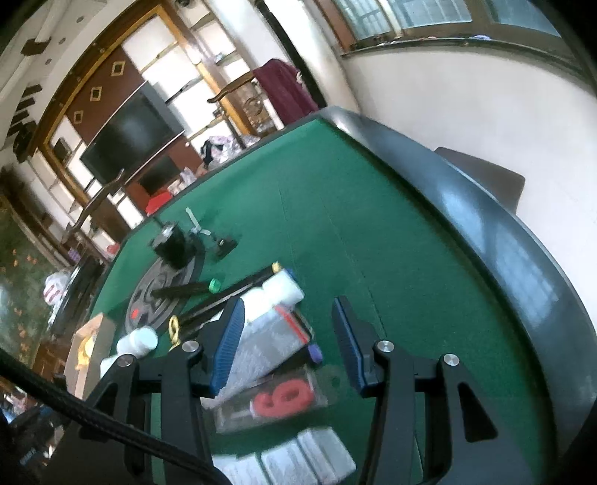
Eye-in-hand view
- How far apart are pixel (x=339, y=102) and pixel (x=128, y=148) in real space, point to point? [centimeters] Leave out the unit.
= 196.7
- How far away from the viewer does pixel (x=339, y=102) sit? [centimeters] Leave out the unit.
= 148.7
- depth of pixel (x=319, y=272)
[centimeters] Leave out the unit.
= 20.2
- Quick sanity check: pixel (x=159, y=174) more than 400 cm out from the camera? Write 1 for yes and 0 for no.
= 0
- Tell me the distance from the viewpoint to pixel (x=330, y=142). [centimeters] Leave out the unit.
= 38.3
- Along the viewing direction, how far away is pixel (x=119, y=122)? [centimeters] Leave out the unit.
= 152.0
